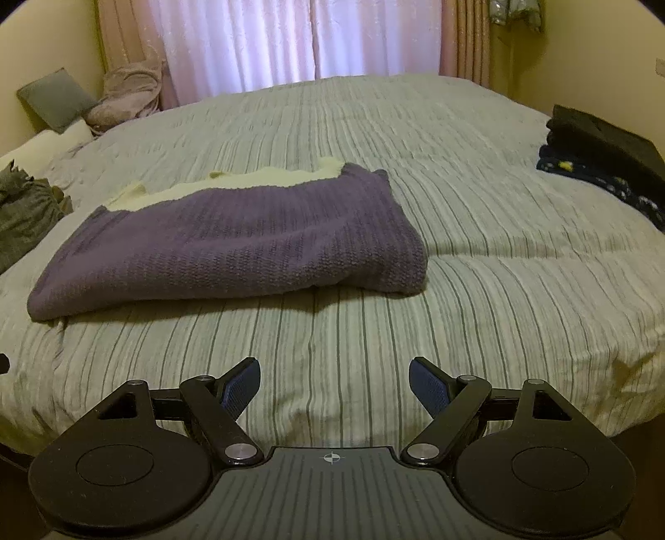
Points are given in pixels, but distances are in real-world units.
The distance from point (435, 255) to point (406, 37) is 1.885 m.
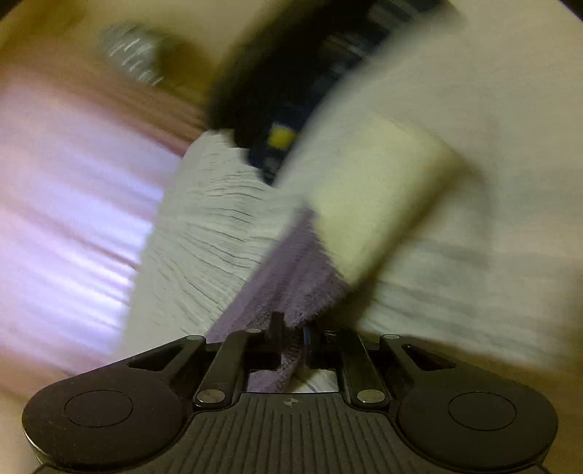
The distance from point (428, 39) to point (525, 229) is 0.216 m.
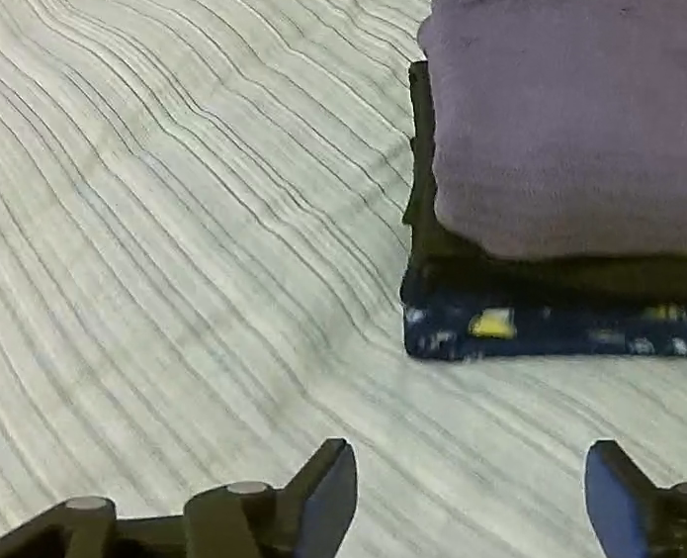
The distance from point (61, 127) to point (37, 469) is 0.345 m.
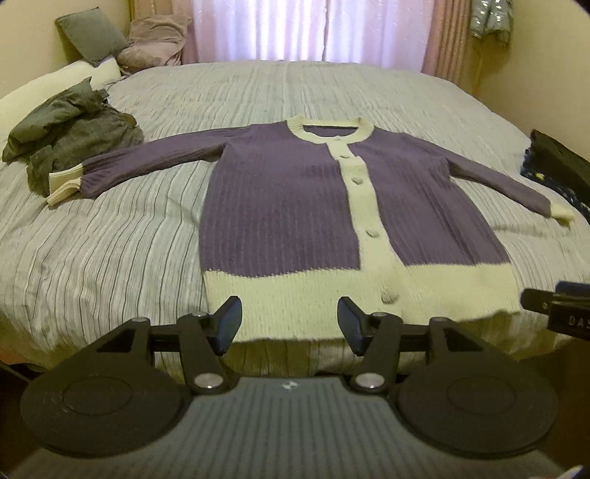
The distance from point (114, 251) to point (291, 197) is 0.257 m.
